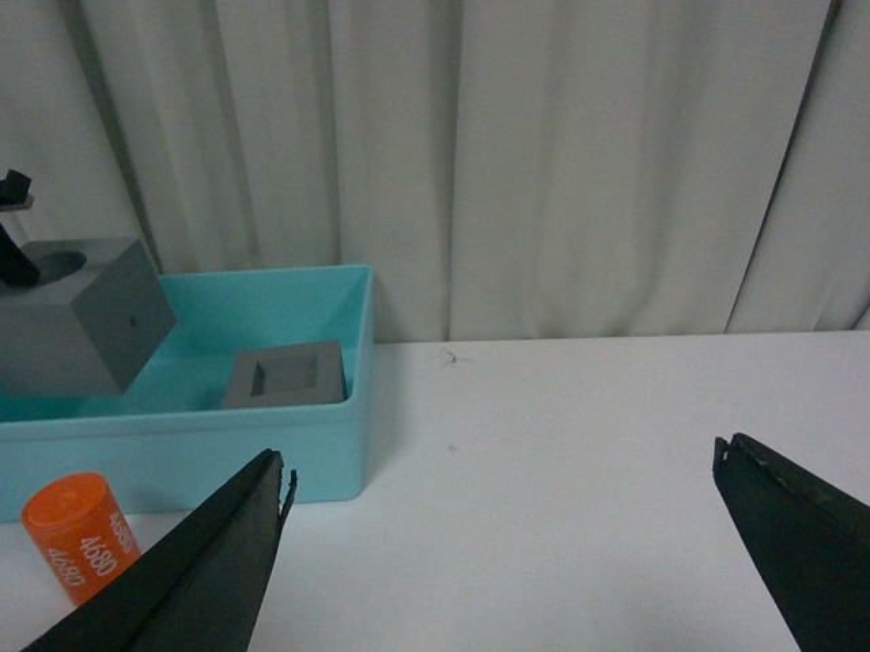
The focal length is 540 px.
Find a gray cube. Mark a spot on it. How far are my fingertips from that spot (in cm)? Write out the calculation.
Where the fingertips would meet: at (478, 454), depth ≈ 10.0 cm
Gray cube: at (297, 374), depth ≈ 44.9 cm
Forward = object depth - fingertip depth = 44.9 - 10.0 = 34.9 cm
Right of the fingertips ≈ -12.3 cm
Down from the fingertips ≈ 1.2 cm
Straight-line distance = sqrt(forward^2 + right^2 + down^2) = sqrt(34.9^2 + (-12.3)^2 + 1.2^2) = 37.0 cm
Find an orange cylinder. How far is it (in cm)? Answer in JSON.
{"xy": [74, 519], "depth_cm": 31.5}
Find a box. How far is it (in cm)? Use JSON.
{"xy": [165, 444], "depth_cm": 37.6}
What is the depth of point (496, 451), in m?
0.472
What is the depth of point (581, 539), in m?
0.393
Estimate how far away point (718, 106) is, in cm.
47.3
